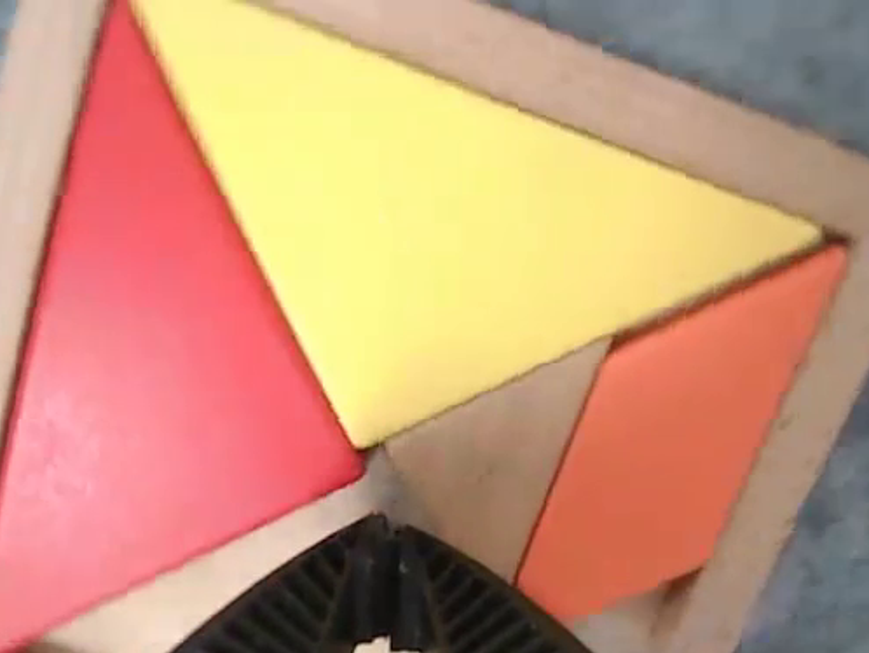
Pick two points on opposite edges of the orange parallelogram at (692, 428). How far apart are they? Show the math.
Actual span: about 2.5 cm
Edge pixels: (594, 382), (755, 458)
Span in the image = sqrt((755 - 594)^2 + (458 - 382)^2) = 178 px
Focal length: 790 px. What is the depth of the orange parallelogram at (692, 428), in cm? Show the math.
Distance = focal length * actual span / span in the image = 790 * 2.5 / 178 = 11.1 cm
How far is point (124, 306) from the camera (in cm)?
10.9
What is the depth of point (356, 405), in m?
0.113
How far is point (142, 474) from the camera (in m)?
0.115
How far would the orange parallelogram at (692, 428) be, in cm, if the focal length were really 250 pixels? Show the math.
Distance = focal length * actual span / span in the image = 250 * 2.5 / 178 = 3.5 cm
